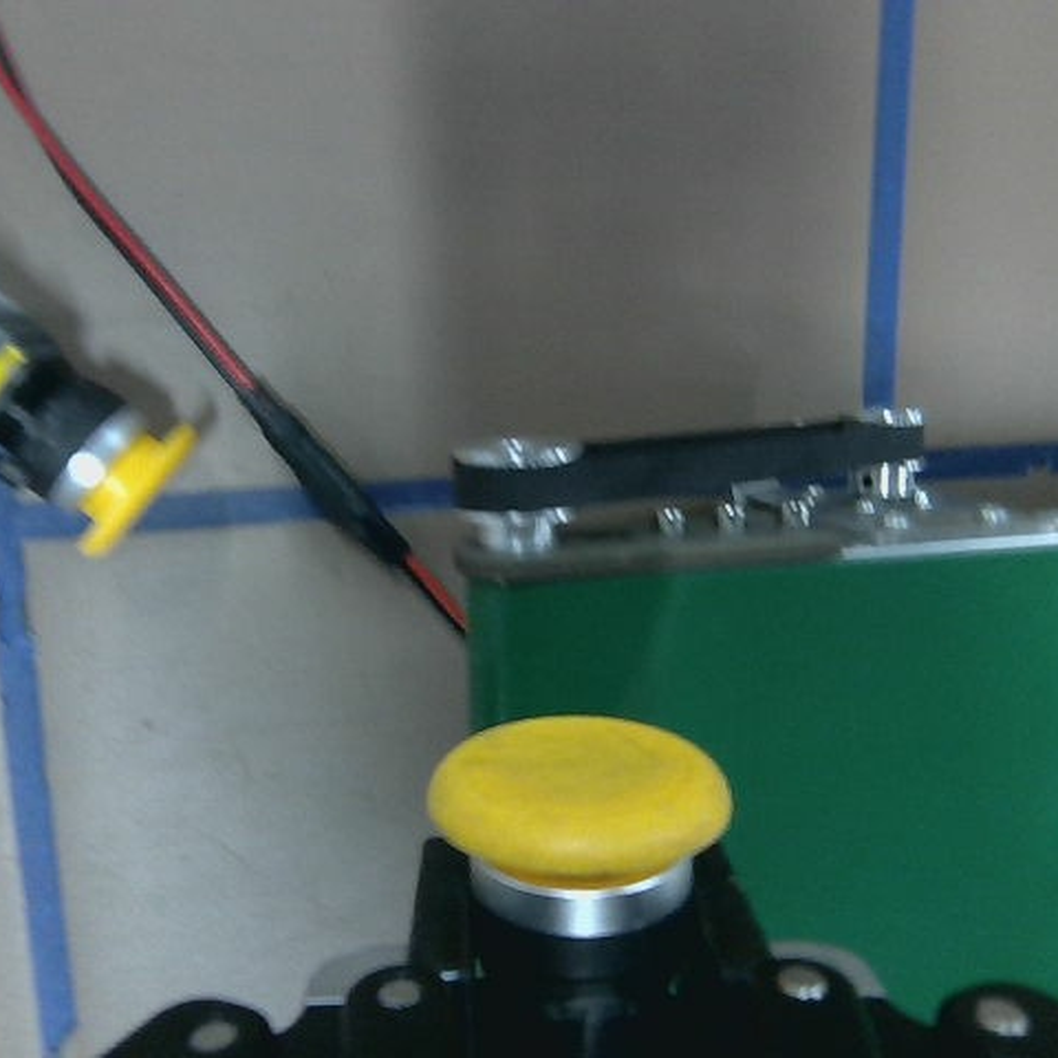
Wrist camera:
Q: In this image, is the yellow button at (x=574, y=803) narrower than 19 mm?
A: no
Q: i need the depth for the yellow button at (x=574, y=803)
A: 121 mm
